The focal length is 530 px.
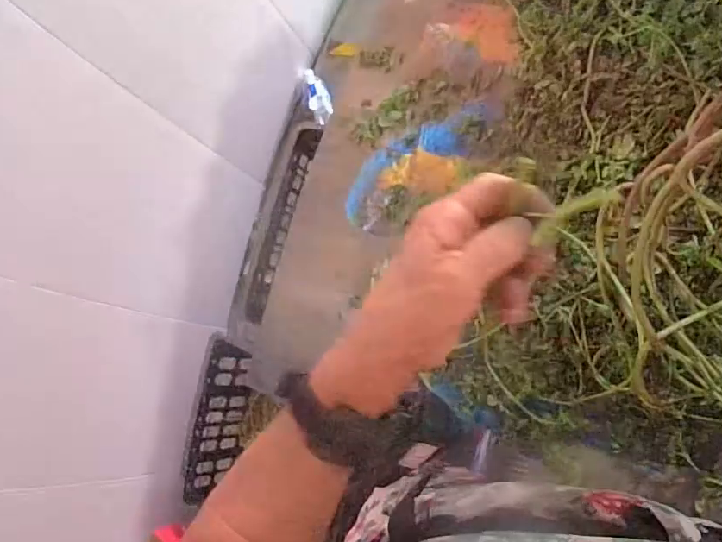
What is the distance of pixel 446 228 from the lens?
0.27 m

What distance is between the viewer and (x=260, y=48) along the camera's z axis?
50.73 inches

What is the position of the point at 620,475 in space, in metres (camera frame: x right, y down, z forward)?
(0.195, 0.168, 0.363)

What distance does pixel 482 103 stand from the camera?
18.30 inches

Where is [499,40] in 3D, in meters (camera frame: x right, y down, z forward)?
(0.126, -0.224, 0.468)

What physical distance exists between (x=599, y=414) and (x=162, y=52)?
114.0 centimetres

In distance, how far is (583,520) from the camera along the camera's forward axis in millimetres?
290

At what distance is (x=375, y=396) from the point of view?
271mm

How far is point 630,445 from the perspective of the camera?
0.36 m

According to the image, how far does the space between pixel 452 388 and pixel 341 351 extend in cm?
18.9

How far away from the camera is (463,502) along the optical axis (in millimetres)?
350

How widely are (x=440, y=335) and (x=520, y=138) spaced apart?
0.817 ft

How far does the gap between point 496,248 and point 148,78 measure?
1.10m

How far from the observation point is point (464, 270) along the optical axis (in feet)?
0.84

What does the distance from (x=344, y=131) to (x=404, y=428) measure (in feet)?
1.02

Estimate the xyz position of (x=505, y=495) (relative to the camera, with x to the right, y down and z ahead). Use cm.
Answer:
(9.0, 15.5, 33.0)

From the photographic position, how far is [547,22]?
441mm
